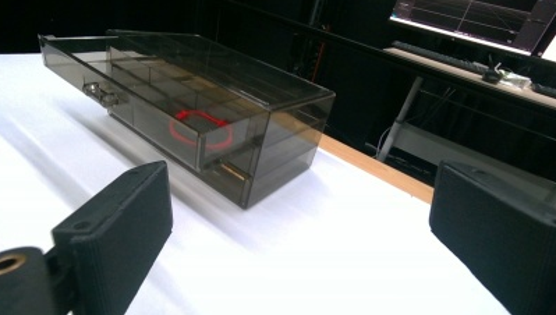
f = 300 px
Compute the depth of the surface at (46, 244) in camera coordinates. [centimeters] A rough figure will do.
I'd estimate 21 centimeters.
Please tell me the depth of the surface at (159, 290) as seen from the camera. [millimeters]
Approximately 201 millimeters.
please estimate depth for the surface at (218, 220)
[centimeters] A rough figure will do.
It's roughly 27 centimeters from the lens.
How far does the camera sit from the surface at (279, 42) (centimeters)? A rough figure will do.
Depth: 152 centimeters.
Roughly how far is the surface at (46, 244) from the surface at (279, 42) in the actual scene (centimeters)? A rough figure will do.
Around 147 centimeters.
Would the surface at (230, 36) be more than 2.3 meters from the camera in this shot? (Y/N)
N
